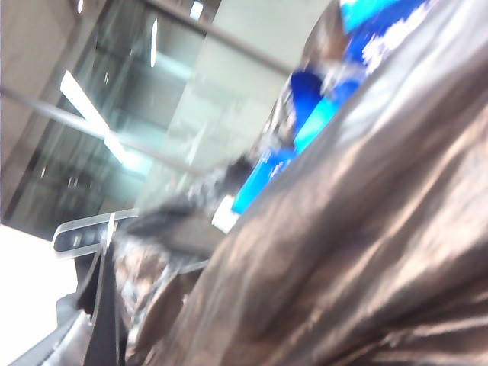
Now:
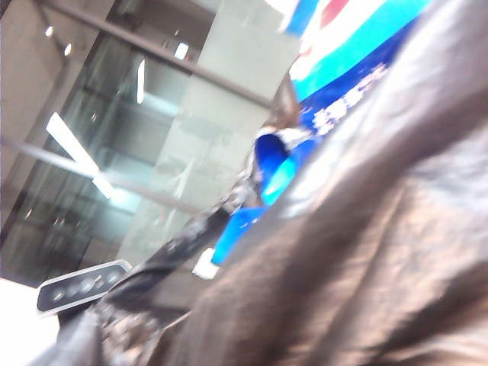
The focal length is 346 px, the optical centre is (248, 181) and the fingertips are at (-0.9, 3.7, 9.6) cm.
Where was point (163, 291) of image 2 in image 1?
[180, 232]
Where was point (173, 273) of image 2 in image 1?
[191, 218]
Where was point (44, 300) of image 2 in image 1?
[63, 242]
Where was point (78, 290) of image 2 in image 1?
[95, 236]
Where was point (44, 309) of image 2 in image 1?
[63, 250]
